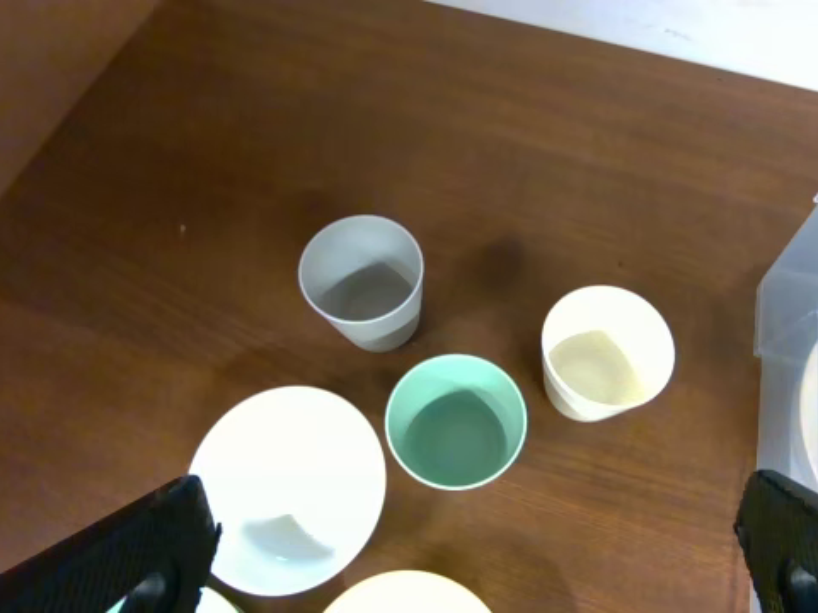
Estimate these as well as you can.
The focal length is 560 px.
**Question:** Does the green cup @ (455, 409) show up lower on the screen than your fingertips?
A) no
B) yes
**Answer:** A)

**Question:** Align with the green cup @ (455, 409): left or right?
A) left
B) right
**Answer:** A)

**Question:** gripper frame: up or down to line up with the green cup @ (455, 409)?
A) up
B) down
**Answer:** B)

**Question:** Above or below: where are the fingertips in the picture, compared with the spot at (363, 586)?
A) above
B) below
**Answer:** A)

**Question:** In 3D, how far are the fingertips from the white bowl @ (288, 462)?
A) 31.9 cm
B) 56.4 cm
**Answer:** A)

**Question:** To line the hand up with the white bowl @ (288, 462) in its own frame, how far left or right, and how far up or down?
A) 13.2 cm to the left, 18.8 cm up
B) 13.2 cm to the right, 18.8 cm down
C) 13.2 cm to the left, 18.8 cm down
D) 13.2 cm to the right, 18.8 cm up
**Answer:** C)

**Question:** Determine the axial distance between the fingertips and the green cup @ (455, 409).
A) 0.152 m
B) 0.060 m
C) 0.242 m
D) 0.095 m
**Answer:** C)

